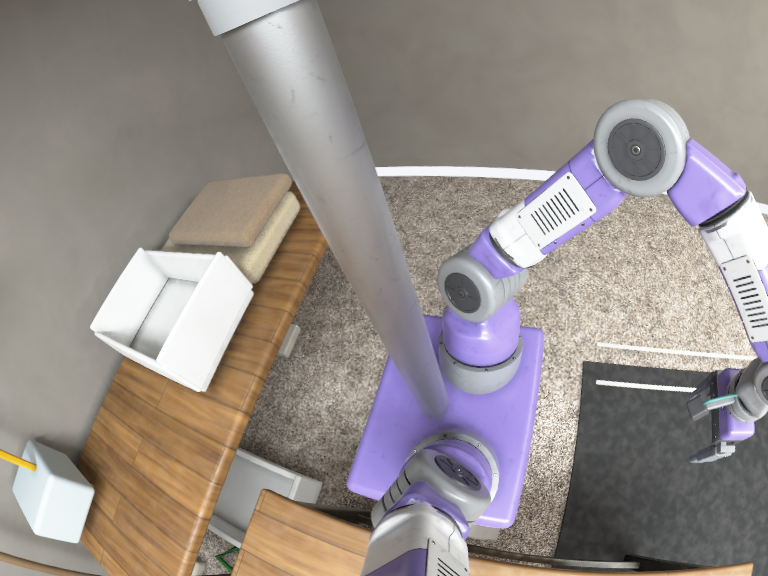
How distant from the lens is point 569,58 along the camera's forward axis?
1.624 m

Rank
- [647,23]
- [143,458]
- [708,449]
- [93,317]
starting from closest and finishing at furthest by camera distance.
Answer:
1. [708,449]
2. [143,458]
3. [93,317]
4. [647,23]

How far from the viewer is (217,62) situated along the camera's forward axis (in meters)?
1.507

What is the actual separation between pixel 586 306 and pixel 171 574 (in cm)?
210.8

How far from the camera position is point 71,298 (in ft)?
3.359

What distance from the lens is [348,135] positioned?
18.8 centimetres

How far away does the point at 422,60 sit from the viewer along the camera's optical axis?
6.440 ft

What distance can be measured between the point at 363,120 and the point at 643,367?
2.424 metres

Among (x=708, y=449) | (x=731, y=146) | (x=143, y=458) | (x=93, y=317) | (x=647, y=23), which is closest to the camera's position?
(x=708, y=449)

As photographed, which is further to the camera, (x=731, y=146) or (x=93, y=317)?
(x=731, y=146)

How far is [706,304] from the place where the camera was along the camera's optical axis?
4.788 ft

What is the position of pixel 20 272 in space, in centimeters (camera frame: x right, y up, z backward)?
(-128.5, 5.5, -80.7)

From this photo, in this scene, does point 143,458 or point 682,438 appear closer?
point 143,458

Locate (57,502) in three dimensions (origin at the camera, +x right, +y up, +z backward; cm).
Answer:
(-104.5, -68.7, -66.0)

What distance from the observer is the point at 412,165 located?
8.971ft

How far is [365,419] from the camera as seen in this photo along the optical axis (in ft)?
5.469

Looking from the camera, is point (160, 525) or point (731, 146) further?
point (731, 146)

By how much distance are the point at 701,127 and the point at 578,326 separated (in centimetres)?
166.3

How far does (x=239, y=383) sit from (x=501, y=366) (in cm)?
81.1

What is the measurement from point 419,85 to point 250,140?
45.31 inches

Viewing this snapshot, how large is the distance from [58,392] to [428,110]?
103.52 inches

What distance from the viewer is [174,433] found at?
0.976 m

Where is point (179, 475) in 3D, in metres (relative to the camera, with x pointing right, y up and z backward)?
(-0.632, -0.579, -0.883)
